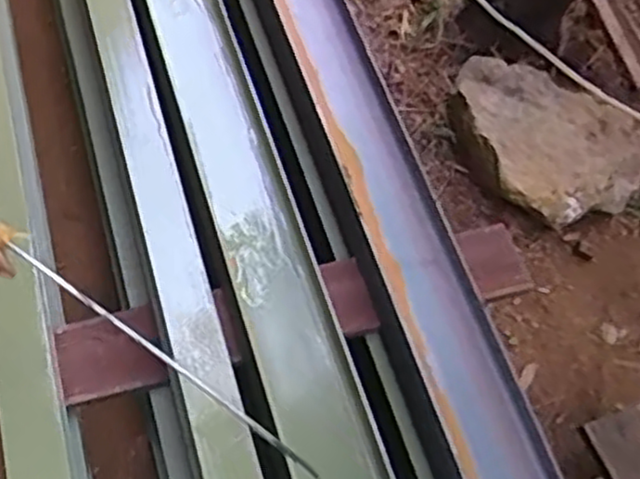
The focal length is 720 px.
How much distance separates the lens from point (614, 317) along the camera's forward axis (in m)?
1.242

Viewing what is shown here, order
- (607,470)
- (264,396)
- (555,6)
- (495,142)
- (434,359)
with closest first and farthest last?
(264,396)
(434,359)
(607,470)
(495,142)
(555,6)

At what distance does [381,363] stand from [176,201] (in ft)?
0.988

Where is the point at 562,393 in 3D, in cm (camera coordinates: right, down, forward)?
(35.4, 23.3, 116.6)

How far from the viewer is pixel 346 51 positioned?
38.74 inches

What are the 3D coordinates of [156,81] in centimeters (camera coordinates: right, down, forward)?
(-19.4, -18.6, 83.6)

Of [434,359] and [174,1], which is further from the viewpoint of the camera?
[174,1]

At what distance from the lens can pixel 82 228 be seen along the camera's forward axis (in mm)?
1079

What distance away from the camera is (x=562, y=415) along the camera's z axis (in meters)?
1.160

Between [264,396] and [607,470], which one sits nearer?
[264,396]

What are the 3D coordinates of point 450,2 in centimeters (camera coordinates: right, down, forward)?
(22.5, -42.8, 138.5)

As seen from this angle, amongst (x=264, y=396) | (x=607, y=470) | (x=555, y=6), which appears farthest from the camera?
(x=555, y=6)

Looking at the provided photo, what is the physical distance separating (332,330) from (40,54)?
0.783m

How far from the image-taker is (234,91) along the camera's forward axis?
916 millimetres

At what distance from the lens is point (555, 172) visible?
1227mm

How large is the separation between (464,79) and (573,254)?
1.110 ft

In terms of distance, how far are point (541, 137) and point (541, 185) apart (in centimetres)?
7.7

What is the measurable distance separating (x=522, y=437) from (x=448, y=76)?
72.6 centimetres

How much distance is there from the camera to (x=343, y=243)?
2.911ft

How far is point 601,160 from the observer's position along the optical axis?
1252mm

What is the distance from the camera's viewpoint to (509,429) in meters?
0.795

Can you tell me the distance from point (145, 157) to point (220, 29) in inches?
11.00
